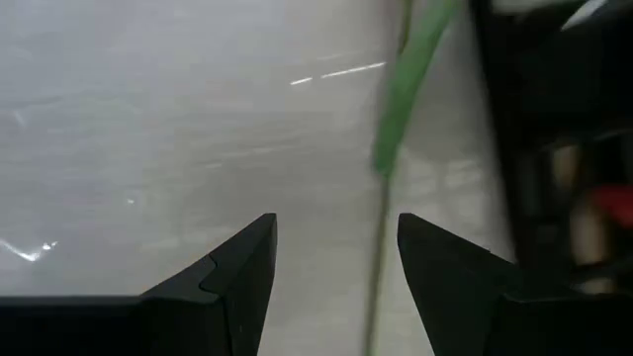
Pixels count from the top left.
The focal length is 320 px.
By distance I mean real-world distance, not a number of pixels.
Prompt: how far point (260, 123) from point (519, 31)
Response: 5.2 in

Prompt: Who's closer to the camera, point (495, 173) or point (519, 31)?
Response: Point (519, 31)

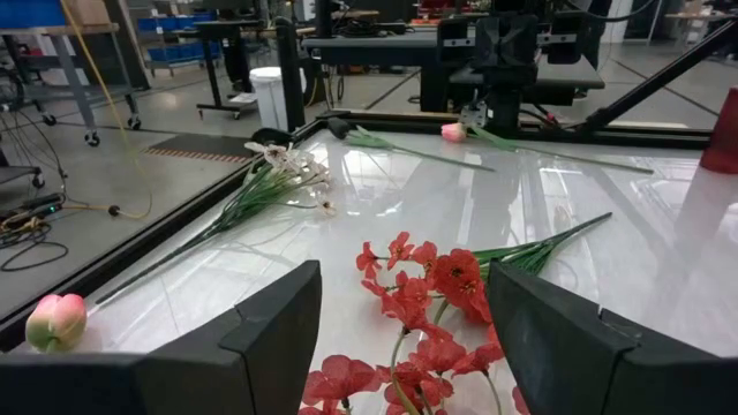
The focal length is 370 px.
Prompt: how far point (496, 164) from point (180, 135)
Response: 149.0 in

Prompt: Who's closer to the camera, point (34, 378) or point (193, 34)?
Response: Point (34, 378)

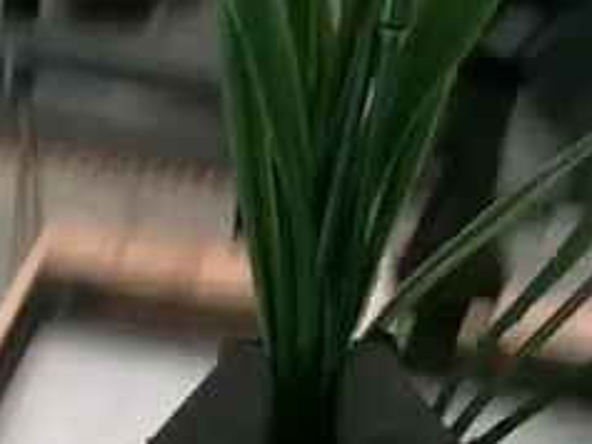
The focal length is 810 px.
Prompt: how far point (573, 362) from point (148, 193)
Response: 73.5 in

Prompt: Who's closer to the camera, point (573, 362) or point (238, 390)?
Response: Point (238, 390)

